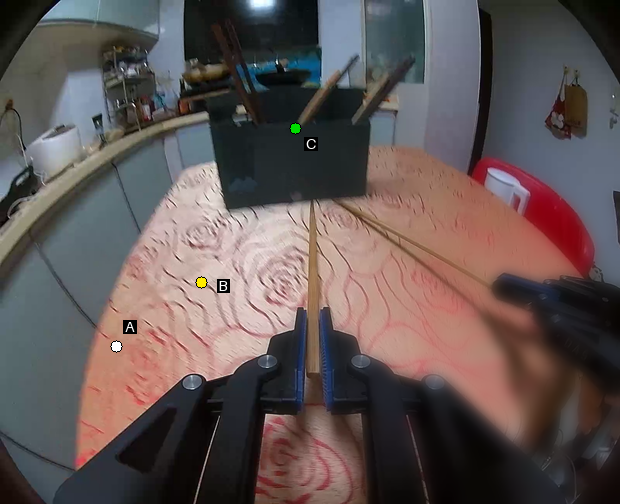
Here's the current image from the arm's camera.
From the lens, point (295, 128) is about ten inches away.
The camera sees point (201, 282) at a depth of nine inches.
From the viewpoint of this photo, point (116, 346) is six inches away.
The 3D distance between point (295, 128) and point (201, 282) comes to eight inches.
